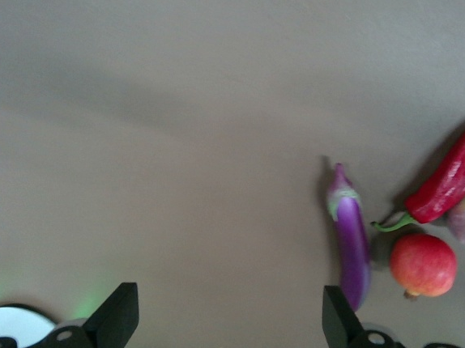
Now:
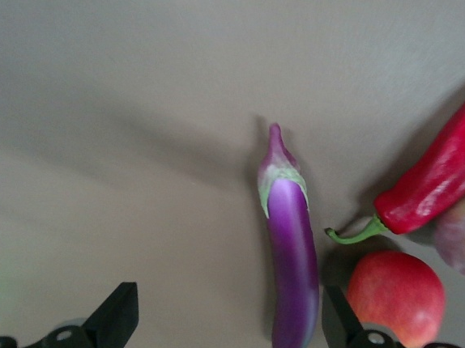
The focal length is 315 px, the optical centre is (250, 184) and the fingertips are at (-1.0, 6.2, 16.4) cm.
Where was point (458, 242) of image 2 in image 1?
[463, 226]
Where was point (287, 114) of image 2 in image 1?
[343, 153]
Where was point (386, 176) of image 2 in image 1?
[411, 185]
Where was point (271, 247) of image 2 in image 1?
[337, 238]
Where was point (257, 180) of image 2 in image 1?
[326, 197]
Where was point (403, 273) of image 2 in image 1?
[427, 248]
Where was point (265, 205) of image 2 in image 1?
[334, 214]
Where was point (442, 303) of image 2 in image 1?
[455, 265]
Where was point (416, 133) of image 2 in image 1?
[429, 157]
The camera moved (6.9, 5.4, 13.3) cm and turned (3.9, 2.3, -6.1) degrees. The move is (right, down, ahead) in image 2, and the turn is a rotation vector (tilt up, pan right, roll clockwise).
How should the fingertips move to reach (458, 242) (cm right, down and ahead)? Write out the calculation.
Match in image 1: (463, 226)
Lens distortion: small
With the camera's turn undone = (463, 226) rotated by (-3.9, -2.3, 6.1) degrees = (441, 268)
Parallax in y = 268 - 242 = 26 px
Pixels from centre = 268 - 184 = 84 px
Depth = (focal length * move down - pixels from centre * move ahead) / parallax = (315 * 5.4 - 84 * 13.3) / 26 = (1701 - 1117.2) / 26 = 583.8 / 26 = 22.5 cm
Right of the camera ≈ 15.0 cm
Down from the camera ≈ 4.1 cm
Offset = (right, down, depth) - fingertips = (15.0, 4.1, 22.5) - (-1.0, 6.2, 16.4) = (16.0, -2.1, 6.1) cm
Between the fingers? no
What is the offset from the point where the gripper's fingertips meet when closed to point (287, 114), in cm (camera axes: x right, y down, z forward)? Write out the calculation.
Match in image 1: (343, 153)
Lens distortion: small
With the camera's turn undone = (343, 153) rotated by (-3.9, -2.3, 6.1) degrees = (331, 184)
Parallax in y = 184 - 114 = 70 px
Pixels from centre = 184 - 184 = 0 px
Depth = (focal length * move down - pixels from centre * move ahead) / parallax = (315 * 5.4 - 0 * 13.3) / 70 = (1701 - 0) / 70 = 1701 / 70 = 24.3 cm
Right of the camera = (x - centre x) * depth / focal length = (287 - 250) * 24.3 / 315 = 2.9 cm
Down from the camera = (y - centre y) * depth / focal length = (114 - 184) * 24.3 / 315 = -5.4 cm
Offset = (right, down, depth) - fingertips = (2.9, -5.4, 24.3) - (-1.0, 6.2, 16.4) = (3.9, -11.6, 7.9) cm
Between the fingers? no
